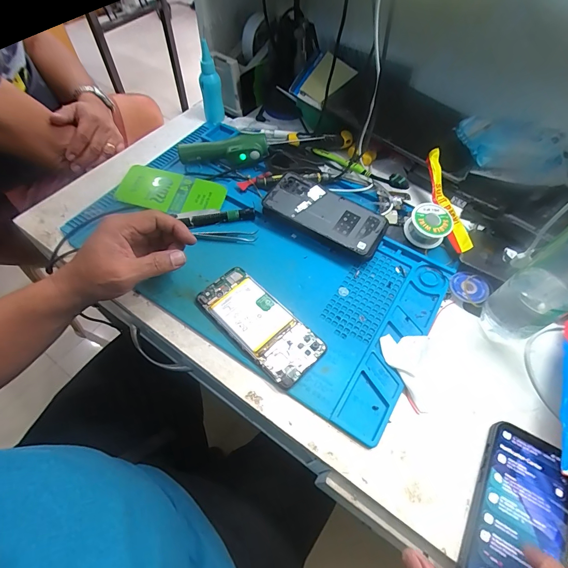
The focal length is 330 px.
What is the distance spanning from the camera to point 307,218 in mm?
443

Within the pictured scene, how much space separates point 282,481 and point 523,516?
273mm

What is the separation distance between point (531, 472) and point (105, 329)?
1.277m

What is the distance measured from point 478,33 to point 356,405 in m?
0.569

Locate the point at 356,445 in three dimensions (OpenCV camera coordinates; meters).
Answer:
(0.071, 0.159, 0.325)

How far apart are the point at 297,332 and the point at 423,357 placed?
14.3cm

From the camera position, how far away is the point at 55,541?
24.8cm

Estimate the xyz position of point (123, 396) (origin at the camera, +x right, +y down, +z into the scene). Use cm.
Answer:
(-27.1, 19.1, 56.0)

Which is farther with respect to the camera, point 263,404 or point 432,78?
point 432,78

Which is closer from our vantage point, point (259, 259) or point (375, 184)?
point (259, 259)

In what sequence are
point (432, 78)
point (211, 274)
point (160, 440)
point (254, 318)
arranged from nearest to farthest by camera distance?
point (254, 318) < point (211, 274) < point (160, 440) < point (432, 78)

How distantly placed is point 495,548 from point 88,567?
1.058ft

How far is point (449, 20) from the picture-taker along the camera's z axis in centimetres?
50.3

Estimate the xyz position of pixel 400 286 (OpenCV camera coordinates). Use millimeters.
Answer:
(149, 3, 423)

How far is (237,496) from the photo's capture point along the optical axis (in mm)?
442

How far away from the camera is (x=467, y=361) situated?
37.4 cm

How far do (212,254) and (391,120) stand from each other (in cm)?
45.9

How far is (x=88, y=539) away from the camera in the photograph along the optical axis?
0.846ft

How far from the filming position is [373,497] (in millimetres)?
303

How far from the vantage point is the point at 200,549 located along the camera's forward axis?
398 mm

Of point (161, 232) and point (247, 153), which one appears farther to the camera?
point (247, 153)

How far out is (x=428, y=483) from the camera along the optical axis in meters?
0.310

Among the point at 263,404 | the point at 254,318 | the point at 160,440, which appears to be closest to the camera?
the point at 263,404
